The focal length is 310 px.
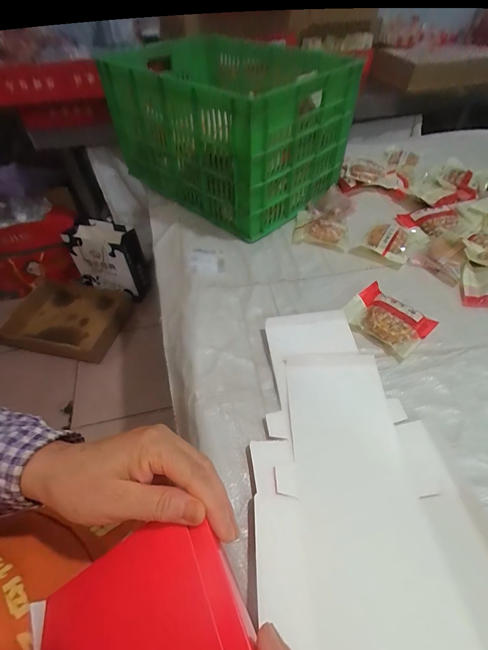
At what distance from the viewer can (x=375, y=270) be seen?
0.563 m

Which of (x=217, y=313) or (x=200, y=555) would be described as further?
(x=217, y=313)

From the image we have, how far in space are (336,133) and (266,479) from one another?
646mm

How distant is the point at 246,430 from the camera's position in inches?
14.85

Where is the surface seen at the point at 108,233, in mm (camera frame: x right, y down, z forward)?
(-561, -378, 1298)

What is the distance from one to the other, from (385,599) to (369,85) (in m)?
1.401

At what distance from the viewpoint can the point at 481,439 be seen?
37.3 centimetres

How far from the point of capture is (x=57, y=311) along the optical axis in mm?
1402

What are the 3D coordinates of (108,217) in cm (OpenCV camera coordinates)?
(-56.8, -44.9, 131.0)

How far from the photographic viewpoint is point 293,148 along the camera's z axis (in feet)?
1.857

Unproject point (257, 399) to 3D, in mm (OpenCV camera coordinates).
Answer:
(18, 98, 407)

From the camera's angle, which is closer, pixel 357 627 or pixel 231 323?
pixel 357 627

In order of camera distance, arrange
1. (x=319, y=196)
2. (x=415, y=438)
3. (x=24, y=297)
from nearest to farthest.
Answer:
(x=415, y=438), (x=319, y=196), (x=24, y=297)

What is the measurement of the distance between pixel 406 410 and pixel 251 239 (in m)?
0.411

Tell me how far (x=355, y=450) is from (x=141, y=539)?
0.253 meters

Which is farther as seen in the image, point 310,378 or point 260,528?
point 310,378

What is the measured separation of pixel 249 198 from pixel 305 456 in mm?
440

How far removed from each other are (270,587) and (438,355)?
362mm

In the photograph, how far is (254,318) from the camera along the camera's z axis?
1.628 feet

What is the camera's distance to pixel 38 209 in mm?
1272

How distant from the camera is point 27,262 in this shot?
1316 millimetres

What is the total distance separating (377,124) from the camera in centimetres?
120.4

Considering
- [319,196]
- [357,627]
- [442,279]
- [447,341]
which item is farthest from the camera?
[319,196]
